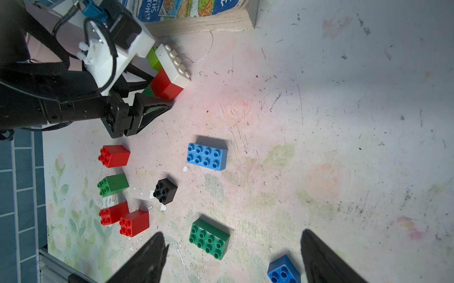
> What length does the green brick @ (207, 237) have in millimetres?
65
> How far is the green brick @ (207, 237) from me, looking through this camera in millimetres?
259
